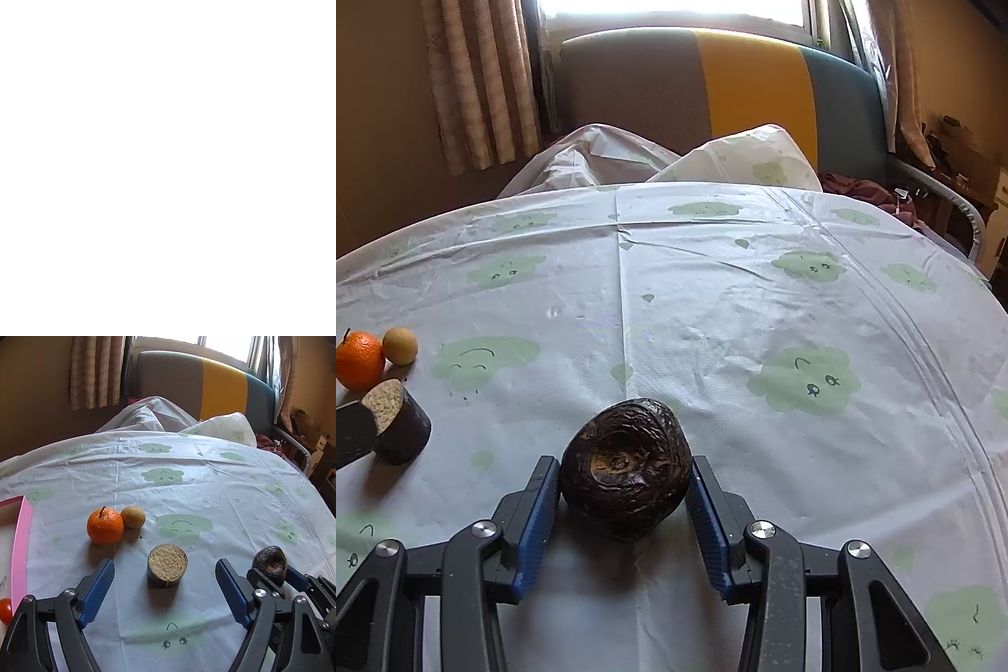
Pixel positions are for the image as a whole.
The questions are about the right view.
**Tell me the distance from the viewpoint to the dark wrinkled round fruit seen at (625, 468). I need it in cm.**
10.1 cm

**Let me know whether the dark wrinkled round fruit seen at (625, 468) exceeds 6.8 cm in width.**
no

